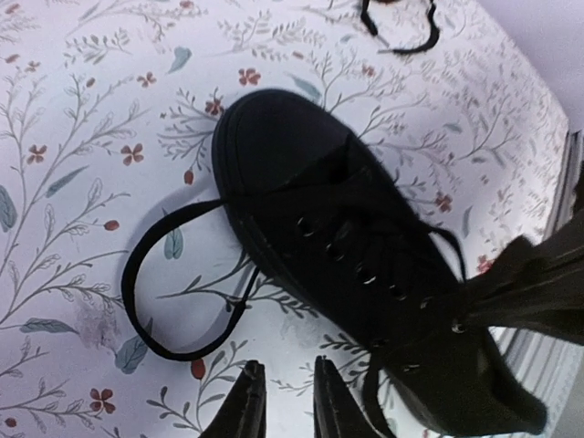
Question: please estimate depth for the point at (435,106)
Answer in a sentence.
Answer: The camera sees the point at (435,106) at a depth of 25.1cm.

Question: What's the camera depth reading for the point at (496,336)? Answer in a sentence.
Answer: In camera coordinates, the point at (496,336) has a depth of 20.1cm.

Question: Who's farther from the camera here, the point at (112,391) or the point at (344,390)? Answer in a sentence.
Answer: Between the point at (344,390) and the point at (112,391), the one that lies farther from the camera is the point at (112,391).

Question: I want to know how far the point at (473,120) is from the camera. Answer in a sentence.
Answer: The point at (473,120) appears at a camera distance of 26.6cm.

Question: I'd like to know the distance between the point at (496,336) and the point at (126,302). Answer in a sentence.
Answer: The 3D distance between the point at (496,336) and the point at (126,302) comes to 26.3cm.

Question: I want to know how far the point at (126,302) is from the camera. Answer in a sentence.
Answer: The point at (126,302) sits 13.2cm from the camera.

Question: What distance separates the point at (327,192) from the camera? Answer in a sentence.
Answer: The image puts the point at (327,192) at a depth of 13.3cm.

Question: How long would a straight line from the point at (327,192) to the point at (344,390) be? Answer in a sentence.
Answer: distance from the point at (327,192) to the point at (344,390) is roughly 8.2cm

